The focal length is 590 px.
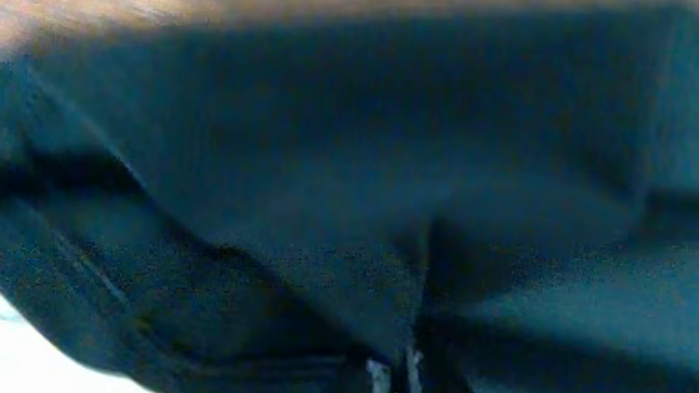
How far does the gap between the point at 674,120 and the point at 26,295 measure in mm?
140

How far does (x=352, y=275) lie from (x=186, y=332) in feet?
0.114

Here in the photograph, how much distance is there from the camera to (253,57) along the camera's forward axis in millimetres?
117

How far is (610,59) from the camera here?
0.124 metres

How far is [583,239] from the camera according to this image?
129 millimetres

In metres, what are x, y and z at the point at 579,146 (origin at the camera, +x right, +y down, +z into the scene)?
(0.051, -0.011, 0.126)

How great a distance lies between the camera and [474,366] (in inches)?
5.18

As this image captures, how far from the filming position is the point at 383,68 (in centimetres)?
11.9

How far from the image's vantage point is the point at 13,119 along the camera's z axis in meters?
0.114

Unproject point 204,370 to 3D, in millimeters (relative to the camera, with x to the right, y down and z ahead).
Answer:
(-29, 35, 125)

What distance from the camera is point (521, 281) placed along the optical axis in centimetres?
12.9

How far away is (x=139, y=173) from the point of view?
4.63 inches

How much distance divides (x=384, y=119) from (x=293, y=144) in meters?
0.019

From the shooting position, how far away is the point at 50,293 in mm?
120

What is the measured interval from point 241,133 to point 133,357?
49 millimetres

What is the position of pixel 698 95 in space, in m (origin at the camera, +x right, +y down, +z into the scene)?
(0.080, -0.023, 0.127)

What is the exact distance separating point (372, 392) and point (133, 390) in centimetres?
7.1

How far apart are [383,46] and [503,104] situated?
1.12 inches
